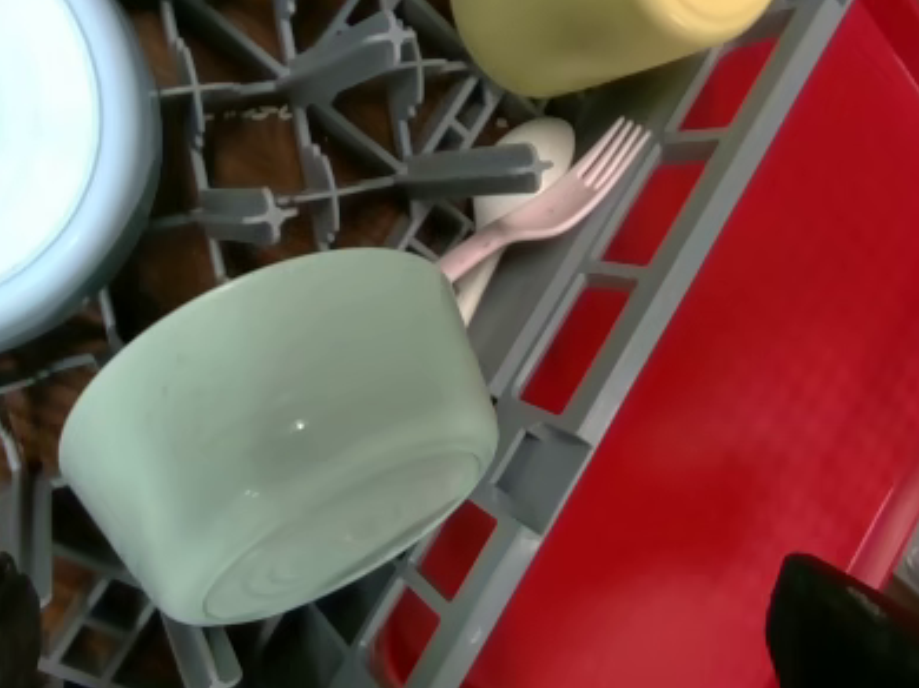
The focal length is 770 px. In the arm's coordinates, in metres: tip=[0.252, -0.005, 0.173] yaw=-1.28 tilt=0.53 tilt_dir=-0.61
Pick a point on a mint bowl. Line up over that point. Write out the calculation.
Mint bowl: pixel (286, 451)
Where the gripper would land: (247, 433)
Gap right in the picture: about 0.008 m
Gap up in the picture: about -0.004 m
Picture right, in the arm's axes = (cos(yaw), sin(yaw)) = (cos(-1.28), sin(-1.28)) = (0.287, -0.958)
Picture up, in the arm's axes = (-sin(yaw), cos(yaw)) = (0.958, 0.287)
Move = gap right * picture right + gap up * picture up = 0.008 * (0.287, -0.958) + (-0.004) * (0.958, 0.287) = (-0.002, -0.009) m
Goal = tip + move = (0.252, -0.005) + (-0.002, -0.009) = (0.250, -0.014) m
Length of the move = sqrt((-0.002)^2 + (-0.009)^2) = 0.009 m
Already lined up (within 0.02 m)? 0.009 < 0.02, so yes
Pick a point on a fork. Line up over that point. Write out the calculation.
Fork: pixel (594, 166)
Where the gripper would land: (247, 433)
Gap right in the picture: about 0.131 m
Gap up in the picture: about 0.065 m
Picture right, in the arm's axes = (cos(yaw), sin(yaw)) = (cos(-1.28), sin(-1.28)) = (0.287, -0.958)
Picture up, in the arm's axes = (-sin(yaw), cos(yaw)) = (0.958, 0.287)
Move = gap right * picture right + gap up * picture up = 0.131 * (0.287, -0.958) + 0.065 * (0.958, 0.287) = (0.100, -0.107) m
Goal = tip + move = (0.252, -0.005) + (0.100, -0.107) = (0.352, -0.112) m
Length of the move = sqrt(0.100^2 + (-0.107)^2) = 0.146 m
Already lined up (within 0.02 m)? 0.146 >= 0.02, so no
